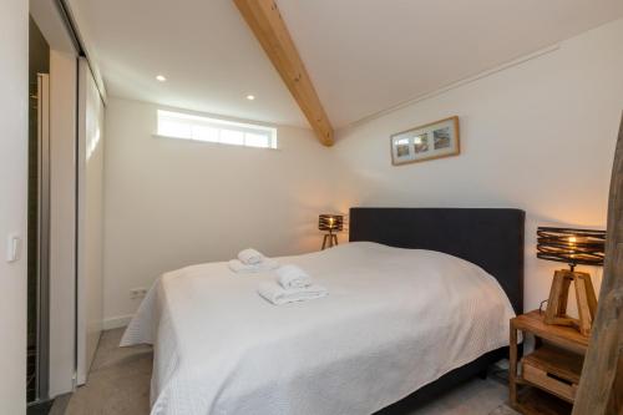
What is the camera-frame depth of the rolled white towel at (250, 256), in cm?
236.9
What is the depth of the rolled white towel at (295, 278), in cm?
172.7
